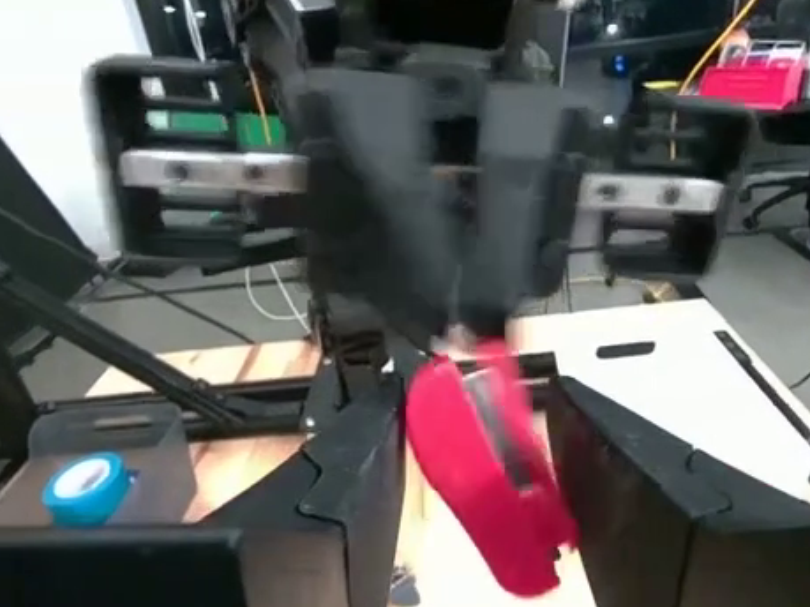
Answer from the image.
The horizontal offset in the image from the tool tip to the small red plastic staple remover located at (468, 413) is 0.4 cm to the left.
